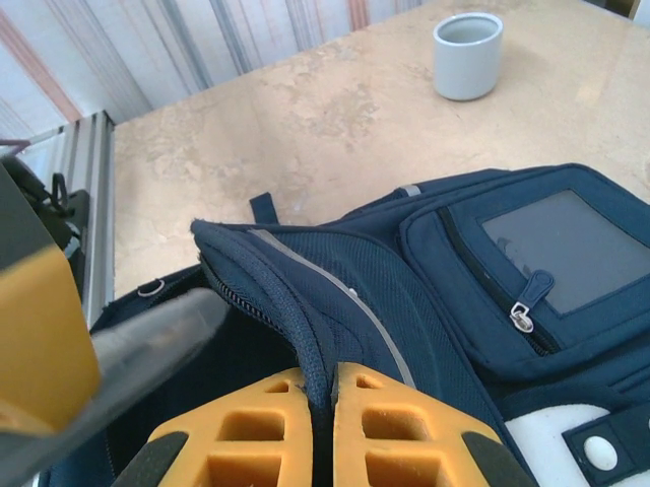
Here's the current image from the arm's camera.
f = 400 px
real distance the spot at (554,123) to the grey cup @ (467,56) (cm) = 11.7
spatial distance the spot at (149,81) to the spot at (242,175) (cm) = 30.6
farther from viewpoint the spot at (263,69) vs the grey cup @ (467,56) = spot at (263,69)
the spot at (168,146) camera range (cm) = 56.3
the spot at (238,153) distance to camera (cm) = 51.6
the spot at (554,123) depth (from camera) (cm) = 42.0
